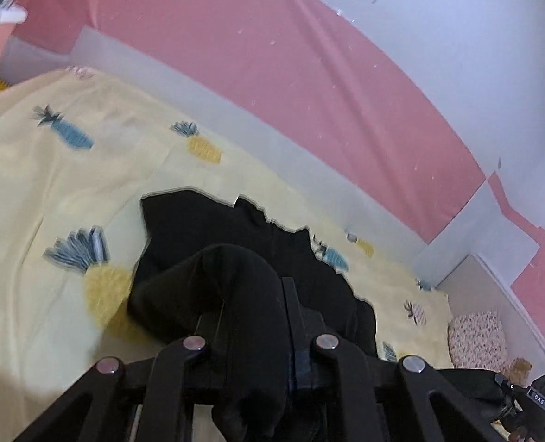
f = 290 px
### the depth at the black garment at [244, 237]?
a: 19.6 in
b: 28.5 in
a: 19.6 in

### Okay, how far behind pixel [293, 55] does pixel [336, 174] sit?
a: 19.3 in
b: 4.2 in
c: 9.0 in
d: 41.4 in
c: 9.0 in

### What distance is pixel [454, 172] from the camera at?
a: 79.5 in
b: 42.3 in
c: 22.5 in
b: 42.3 in

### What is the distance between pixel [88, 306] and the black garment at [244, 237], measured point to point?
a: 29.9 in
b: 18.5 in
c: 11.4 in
c: 11.4 in

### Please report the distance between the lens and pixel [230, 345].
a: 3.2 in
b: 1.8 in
a: 3.2 in

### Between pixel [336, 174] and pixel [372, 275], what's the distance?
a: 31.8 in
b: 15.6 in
b: 15.6 in

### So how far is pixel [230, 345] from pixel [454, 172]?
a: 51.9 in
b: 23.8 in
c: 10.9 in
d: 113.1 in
a: 51.9 in

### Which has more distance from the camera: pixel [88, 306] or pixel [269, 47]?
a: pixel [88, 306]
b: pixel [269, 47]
b: pixel [269, 47]

